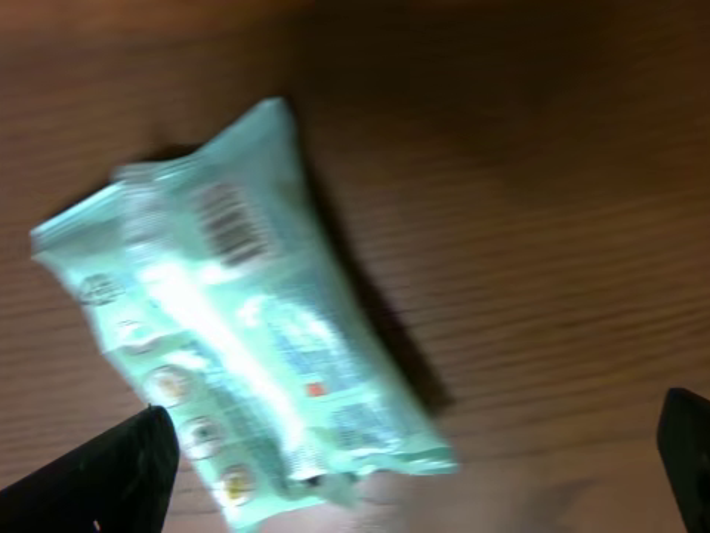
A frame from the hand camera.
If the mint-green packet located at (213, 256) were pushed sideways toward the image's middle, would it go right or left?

Right.

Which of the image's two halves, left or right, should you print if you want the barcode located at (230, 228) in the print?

Left.

